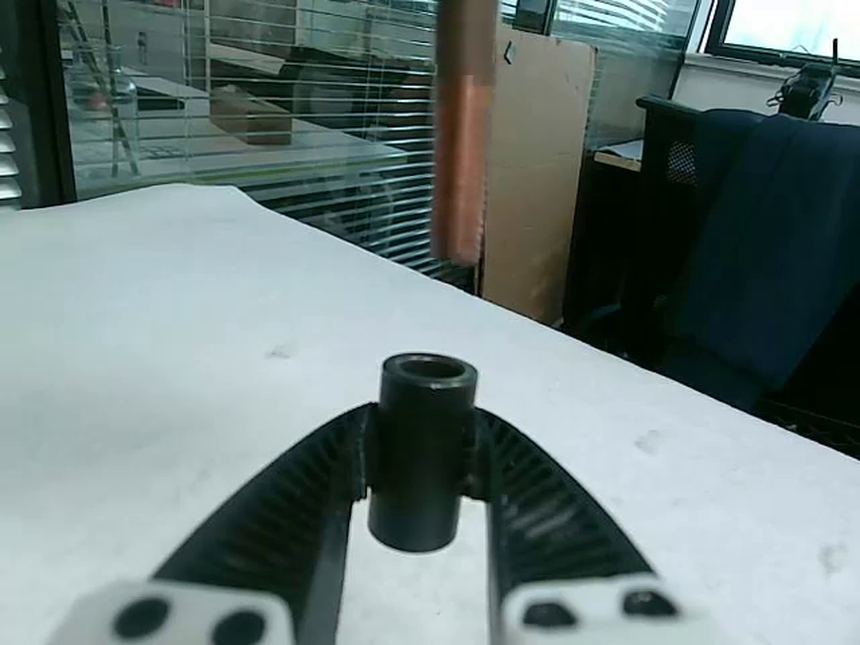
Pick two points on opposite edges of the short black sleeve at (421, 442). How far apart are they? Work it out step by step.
Actual size ≈ 4.3 cm
Edges: (414, 551), (427, 354)
Size in pixels = √((427 - 414)² + (551 - 354)²) = 197 px
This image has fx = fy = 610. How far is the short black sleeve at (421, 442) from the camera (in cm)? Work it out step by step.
Depth = focal length · actual size / size in pixels = 610 · 4.3 / 197 = 13.3 cm
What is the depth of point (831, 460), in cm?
36.6
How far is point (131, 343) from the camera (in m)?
0.398
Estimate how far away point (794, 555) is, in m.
0.296
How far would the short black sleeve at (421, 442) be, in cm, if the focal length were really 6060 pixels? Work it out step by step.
Depth = focal length · actual size / size in pixels = 6060 · 4.3 / 197 = 132.3 cm
